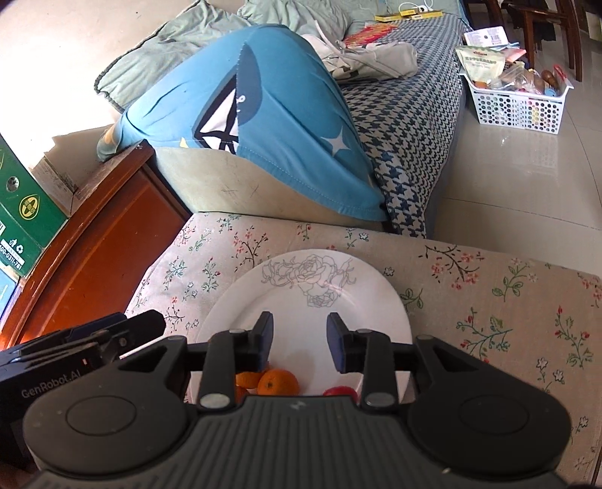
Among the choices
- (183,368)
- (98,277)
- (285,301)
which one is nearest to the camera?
(183,368)

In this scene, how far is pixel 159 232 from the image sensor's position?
425 millimetres

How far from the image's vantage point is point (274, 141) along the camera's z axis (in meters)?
0.233

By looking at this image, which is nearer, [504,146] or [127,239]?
[127,239]

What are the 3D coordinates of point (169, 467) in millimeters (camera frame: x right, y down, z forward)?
(-22, 38, 35)

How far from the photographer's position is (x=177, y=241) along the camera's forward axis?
427 mm

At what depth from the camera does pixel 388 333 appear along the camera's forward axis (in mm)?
193

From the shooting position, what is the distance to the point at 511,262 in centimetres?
18.4

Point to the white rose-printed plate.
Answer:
(376, 297)

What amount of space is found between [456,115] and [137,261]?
2.876ft

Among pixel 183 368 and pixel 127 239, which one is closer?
pixel 183 368

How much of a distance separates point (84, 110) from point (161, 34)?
0.993 feet

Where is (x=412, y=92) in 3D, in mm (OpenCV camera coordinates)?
(210, -291, 418)

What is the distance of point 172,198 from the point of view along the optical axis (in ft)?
1.436

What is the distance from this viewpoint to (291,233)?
1.015 ft

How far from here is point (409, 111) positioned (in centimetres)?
39.2

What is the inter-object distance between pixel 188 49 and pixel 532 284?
832 millimetres

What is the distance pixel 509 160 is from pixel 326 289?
0.840 m
